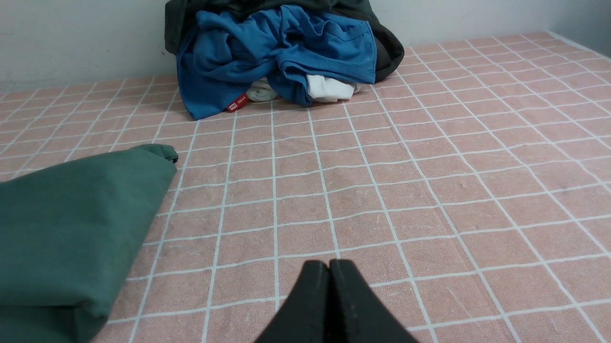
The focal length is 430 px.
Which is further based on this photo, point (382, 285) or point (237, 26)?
point (237, 26)

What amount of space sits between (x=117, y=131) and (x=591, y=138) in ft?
1.805

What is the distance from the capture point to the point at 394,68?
0.642 metres

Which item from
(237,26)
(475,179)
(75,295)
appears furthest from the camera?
(237,26)

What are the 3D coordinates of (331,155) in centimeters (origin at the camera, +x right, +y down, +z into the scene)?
(1.8, -2.6, 46.5)

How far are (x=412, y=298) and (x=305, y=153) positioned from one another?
222mm

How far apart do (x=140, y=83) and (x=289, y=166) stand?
38.0 centimetres

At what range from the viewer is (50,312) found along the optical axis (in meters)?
0.299

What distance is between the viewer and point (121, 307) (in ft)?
1.021

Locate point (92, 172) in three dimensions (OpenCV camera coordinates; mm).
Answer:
(-188, -6, 368)

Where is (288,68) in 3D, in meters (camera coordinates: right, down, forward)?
(-0.034, -0.143, 0.559)

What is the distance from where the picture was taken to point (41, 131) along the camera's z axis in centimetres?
57.6

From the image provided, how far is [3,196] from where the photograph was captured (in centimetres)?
35.8

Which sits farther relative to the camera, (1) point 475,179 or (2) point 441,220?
(1) point 475,179

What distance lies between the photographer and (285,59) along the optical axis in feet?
1.817

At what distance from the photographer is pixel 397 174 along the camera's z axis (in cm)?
42.5

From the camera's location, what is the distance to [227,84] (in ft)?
1.869

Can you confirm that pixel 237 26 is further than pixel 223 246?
Yes

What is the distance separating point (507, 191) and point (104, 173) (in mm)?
350

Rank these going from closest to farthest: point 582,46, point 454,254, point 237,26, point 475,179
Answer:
point 454,254
point 475,179
point 237,26
point 582,46

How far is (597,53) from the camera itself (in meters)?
0.664

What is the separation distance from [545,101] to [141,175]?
474 mm

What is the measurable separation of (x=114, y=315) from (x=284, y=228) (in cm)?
14.1
